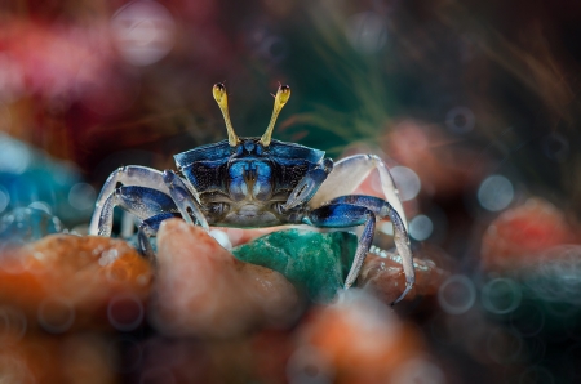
Which of these two is further from the camera: the teal green stone at x=305, y=259, the spot at x=274, y=215? Answer: the spot at x=274, y=215
If you measured straight from the spot at x=506, y=312 to the teal green stone at x=305, y=259 with a ruler, what would you get? Give it in cm. Answer: 2.3 cm
Does the spot at x=1, y=304 sit beyond the 4 cm mark from the camera? Answer: yes
Along the viewing direction, how far away is the spot at x=16, y=266? Give it in cm. Answer: 6.2 cm
What is the true 3D distance from the spot at x=1, y=304 to the spot at x=274, y=215? Give it in cm. Answer: 5.5 cm
From this vantage point, how far off is the spot at x=506, y=312? Give it in cm. Answer: 7.2 cm
